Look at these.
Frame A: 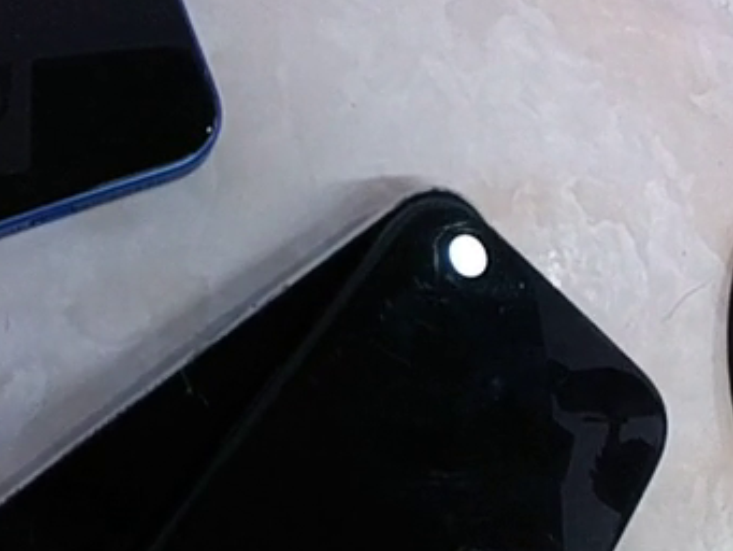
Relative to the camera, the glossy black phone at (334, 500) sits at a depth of 5 inches.
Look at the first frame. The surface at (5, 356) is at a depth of 5 inches.
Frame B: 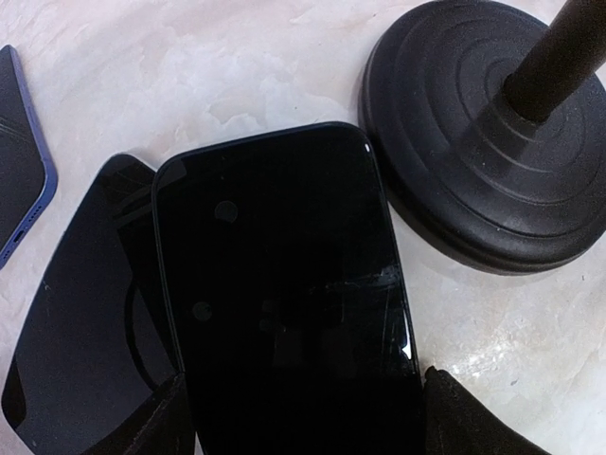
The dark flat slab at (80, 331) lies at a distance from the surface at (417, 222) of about 5 inches.
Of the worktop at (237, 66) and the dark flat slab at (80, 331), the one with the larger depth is the worktop.
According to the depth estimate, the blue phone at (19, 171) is 5 inches from the camera.
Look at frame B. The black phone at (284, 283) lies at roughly 4 inches from the camera.
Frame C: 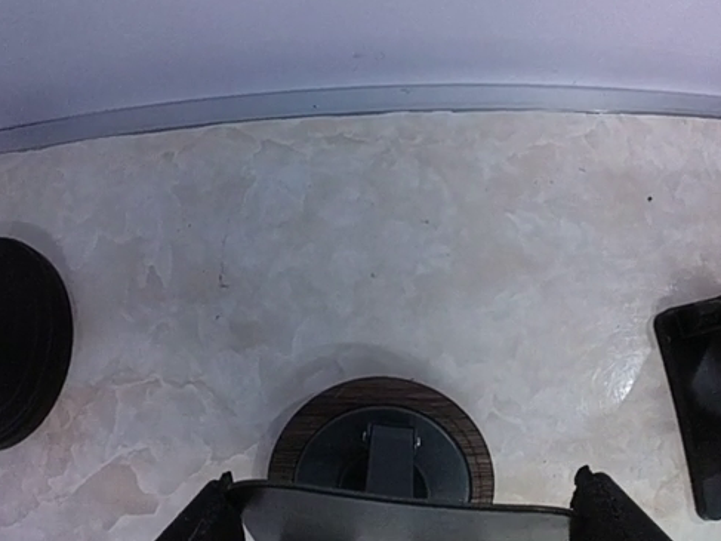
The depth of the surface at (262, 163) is 11 inches.
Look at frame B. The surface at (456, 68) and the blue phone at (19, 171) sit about 8 inches from each other.
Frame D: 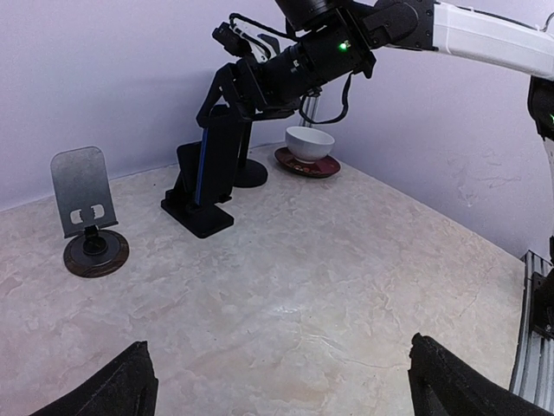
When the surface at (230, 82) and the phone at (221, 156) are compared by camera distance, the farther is the phone at (221, 156).
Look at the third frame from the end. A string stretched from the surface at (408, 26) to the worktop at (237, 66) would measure 3 inches.
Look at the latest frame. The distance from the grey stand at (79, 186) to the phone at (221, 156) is 7 inches.
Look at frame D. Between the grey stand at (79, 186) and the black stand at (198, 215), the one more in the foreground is the grey stand.
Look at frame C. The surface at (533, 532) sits 3 inches from the camera.
